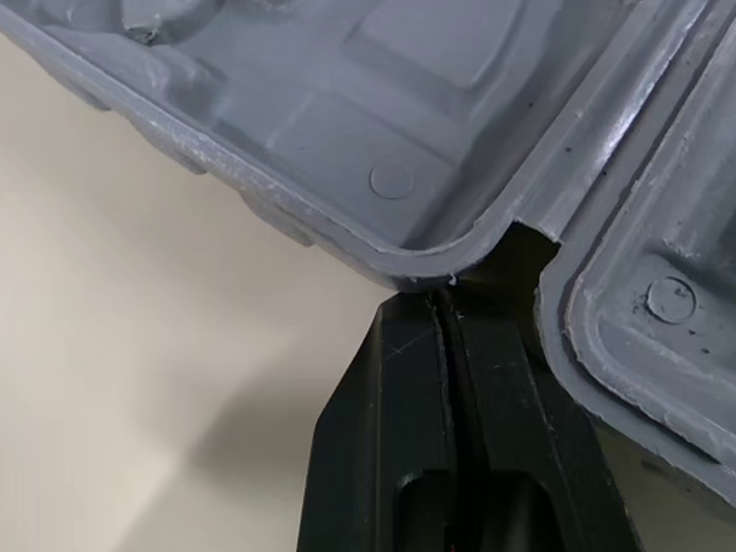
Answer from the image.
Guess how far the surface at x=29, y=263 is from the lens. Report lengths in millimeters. The surface at x=29, y=263 sits about 108 millimeters away.
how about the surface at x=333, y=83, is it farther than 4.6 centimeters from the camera Yes.
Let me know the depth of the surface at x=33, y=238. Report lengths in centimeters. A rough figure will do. 11 centimeters or so.
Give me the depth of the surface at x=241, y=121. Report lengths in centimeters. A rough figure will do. 10 centimeters or so.
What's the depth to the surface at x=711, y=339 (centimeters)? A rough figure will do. 8 centimeters.
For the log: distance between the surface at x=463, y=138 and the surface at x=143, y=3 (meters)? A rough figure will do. That's roughly 0.07 meters.
